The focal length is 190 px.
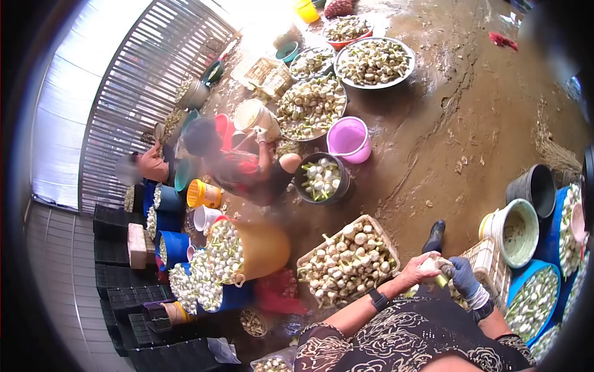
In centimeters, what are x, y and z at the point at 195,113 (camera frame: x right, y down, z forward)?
(-170.3, -111.2, 227.7)

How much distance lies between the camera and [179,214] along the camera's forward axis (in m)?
2.175

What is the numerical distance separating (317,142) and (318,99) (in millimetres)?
330

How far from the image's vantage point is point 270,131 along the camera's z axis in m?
1.461

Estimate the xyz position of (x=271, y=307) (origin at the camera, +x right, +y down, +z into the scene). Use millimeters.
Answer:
(-279, 872, 1176)

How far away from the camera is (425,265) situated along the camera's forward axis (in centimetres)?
36.2

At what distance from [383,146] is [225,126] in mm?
1512

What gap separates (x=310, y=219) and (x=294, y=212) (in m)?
0.143

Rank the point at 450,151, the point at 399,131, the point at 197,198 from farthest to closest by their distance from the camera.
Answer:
the point at 197,198
the point at 399,131
the point at 450,151

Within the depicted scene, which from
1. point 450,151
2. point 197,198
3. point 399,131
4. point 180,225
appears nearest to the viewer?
point 450,151

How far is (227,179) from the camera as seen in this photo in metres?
0.975

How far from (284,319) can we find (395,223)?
1.163 metres

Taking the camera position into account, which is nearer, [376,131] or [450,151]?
[450,151]

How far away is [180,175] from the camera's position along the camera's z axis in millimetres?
2096

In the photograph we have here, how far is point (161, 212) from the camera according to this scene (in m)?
1.781

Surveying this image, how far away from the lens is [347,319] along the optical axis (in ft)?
1.072

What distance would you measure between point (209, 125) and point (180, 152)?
1692mm

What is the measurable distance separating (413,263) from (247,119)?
1.554 m

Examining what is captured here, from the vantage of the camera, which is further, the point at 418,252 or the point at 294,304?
the point at 294,304

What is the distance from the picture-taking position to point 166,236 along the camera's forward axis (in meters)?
1.661

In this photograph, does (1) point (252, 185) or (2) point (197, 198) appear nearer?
(1) point (252, 185)

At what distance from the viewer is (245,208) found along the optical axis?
1.684m

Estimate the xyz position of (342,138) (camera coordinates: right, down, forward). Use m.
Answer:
(0.207, -0.315, 1.152)
